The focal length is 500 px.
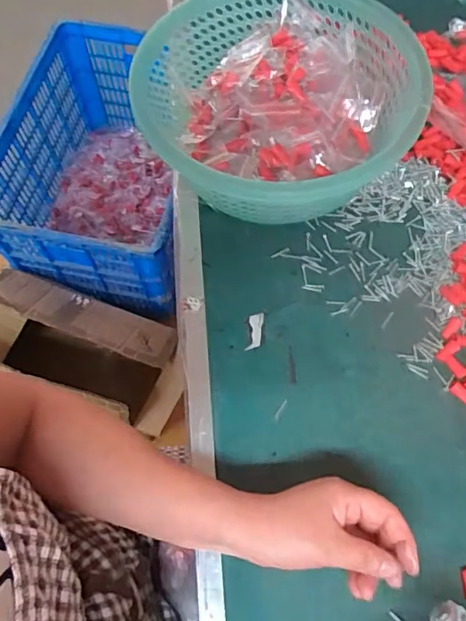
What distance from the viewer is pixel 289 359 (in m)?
0.468

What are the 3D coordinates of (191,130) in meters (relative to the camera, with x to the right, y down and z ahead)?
(-0.045, -0.196, 0.540)

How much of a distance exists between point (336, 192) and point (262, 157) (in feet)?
0.376

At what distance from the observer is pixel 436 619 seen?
32.5cm

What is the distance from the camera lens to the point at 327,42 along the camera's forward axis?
53.9cm

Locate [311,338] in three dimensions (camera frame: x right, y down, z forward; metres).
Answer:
(0.076, 0.027, 0.479)

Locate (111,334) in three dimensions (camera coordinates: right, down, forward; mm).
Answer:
(-262, 51, 1072)

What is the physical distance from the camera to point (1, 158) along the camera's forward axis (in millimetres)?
1138

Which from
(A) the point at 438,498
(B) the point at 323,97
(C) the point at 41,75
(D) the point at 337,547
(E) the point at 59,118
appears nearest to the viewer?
(D) the point at 337,547

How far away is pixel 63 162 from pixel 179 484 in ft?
4.250

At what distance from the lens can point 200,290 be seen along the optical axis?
487 mm

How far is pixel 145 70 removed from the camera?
1.583 feet

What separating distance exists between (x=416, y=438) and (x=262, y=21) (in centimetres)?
46.7

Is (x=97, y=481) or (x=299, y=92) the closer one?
(x=97, y=481)

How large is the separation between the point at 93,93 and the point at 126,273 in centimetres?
70.2

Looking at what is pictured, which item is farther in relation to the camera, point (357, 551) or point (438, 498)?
point (438, 498)

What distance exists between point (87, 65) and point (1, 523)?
1.391m

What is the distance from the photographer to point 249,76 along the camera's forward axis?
527 millimetres

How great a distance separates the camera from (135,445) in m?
0.391

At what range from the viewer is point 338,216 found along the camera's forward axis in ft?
1.742

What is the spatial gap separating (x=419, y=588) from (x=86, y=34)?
138.6cm

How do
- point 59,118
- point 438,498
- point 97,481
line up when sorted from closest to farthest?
point 97,481 < point 438,498 < point 59,118
